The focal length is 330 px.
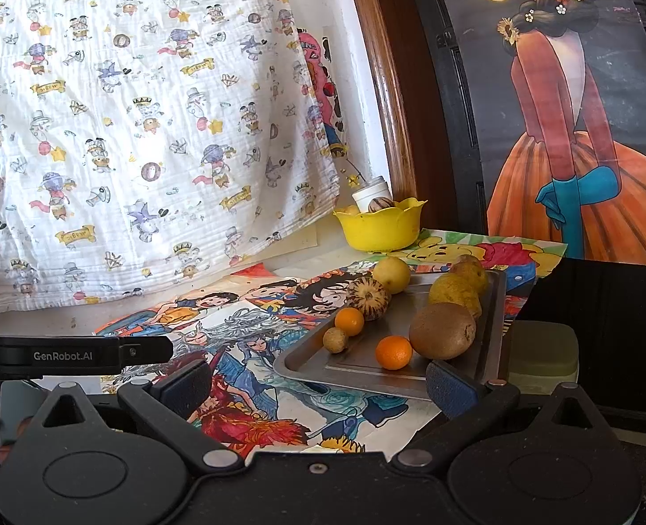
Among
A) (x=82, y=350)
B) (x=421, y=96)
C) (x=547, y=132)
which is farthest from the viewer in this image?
(x=421, y=96)

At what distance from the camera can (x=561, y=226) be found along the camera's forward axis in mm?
728

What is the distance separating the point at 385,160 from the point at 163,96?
1.890ft

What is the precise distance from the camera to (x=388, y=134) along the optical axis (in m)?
0.812

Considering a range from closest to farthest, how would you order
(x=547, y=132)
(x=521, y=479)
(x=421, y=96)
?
(x=521, y=479) < (x=547, y=132) < (x=421, y=96)

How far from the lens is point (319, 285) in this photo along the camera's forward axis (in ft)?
1.867

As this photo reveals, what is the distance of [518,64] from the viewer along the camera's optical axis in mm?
668

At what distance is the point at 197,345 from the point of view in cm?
38.9

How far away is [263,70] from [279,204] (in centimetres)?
30.1

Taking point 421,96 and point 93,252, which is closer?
point 93,252

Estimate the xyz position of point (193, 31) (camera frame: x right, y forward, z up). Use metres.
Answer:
(-0.265, 0.531, 0.487)

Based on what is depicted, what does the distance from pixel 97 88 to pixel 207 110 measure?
0.221 metres

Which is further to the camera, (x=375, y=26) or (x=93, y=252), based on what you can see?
(x=375, y=26)

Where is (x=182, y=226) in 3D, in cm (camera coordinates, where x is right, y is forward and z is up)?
(-24.7, 54.8, 6.6)

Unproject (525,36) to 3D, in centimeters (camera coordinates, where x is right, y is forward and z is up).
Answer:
(54.8, 61.9, 62.6)

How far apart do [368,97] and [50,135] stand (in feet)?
2.506

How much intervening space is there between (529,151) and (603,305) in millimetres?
473

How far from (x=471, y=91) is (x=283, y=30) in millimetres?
544

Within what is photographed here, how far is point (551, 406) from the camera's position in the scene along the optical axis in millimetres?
64

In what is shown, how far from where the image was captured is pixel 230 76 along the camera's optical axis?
575 mm

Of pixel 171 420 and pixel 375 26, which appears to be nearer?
pixel 171 420

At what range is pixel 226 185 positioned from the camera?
23.30 inches

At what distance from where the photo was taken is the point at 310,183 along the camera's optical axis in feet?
2.421
